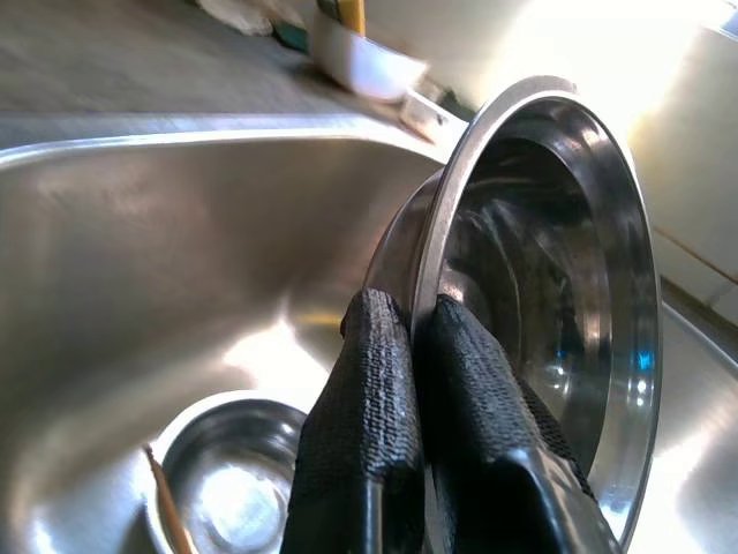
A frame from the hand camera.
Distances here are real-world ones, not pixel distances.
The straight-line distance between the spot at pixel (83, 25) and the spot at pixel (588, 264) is 37.4 centimetres.
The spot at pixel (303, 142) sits 35.2 centimetres from the camera.
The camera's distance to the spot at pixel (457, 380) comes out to 7.0 centimetres.
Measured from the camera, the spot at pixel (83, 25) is 33.8 centimetres away.
